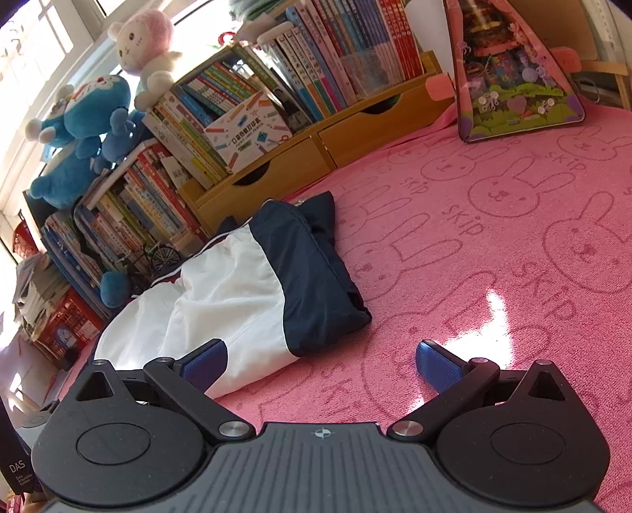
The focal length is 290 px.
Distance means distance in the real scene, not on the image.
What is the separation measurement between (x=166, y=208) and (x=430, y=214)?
1.578 feet

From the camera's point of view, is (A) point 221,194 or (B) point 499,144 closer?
(B) point 499,144

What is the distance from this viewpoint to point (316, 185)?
1.520 feet

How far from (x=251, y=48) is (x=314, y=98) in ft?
0.50

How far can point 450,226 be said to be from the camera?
227 millimetres

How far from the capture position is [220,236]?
418 mm

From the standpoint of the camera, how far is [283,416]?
0.563 feet

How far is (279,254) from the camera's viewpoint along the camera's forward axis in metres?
0.27

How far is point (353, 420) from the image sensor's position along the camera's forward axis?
0.483 ft

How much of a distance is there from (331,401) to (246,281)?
14.2cm

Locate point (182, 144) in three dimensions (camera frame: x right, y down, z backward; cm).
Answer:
(-26.5, -24.1, -48.2)

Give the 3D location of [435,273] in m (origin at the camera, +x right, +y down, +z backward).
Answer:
(0.079, 0.001, -0.199)

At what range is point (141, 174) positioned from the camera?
18.45 inches

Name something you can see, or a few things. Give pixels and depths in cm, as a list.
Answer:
- pink triangular toy house (513, 79): 23.9 cm
- bare pink cloth (474, 256): 18.9 cm

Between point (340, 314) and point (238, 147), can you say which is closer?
point (340, 314)

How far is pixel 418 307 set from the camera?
18.4cm

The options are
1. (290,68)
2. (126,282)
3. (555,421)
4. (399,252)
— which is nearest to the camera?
(555,421)

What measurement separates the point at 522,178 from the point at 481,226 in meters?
0.08
